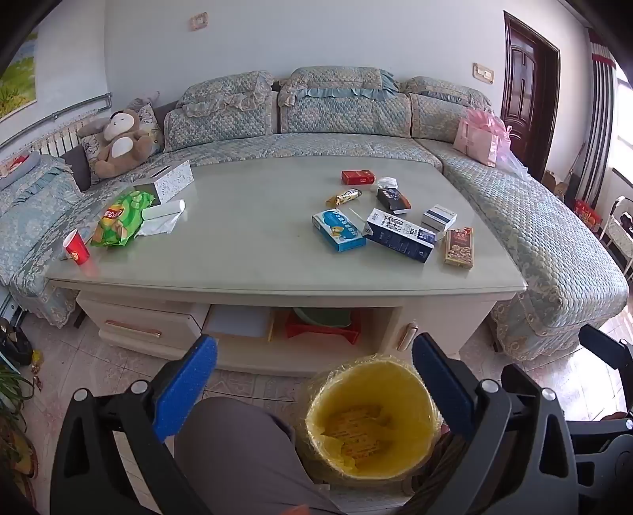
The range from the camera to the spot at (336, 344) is 68.0 centimetres.
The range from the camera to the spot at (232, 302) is 40.3 centimetres.
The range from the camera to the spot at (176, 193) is 68.6 centimetres.
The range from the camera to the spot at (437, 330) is 51.8 centimetres.
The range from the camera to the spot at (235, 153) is 115.2 centimetres.
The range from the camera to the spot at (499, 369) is 64.7 centimetres.
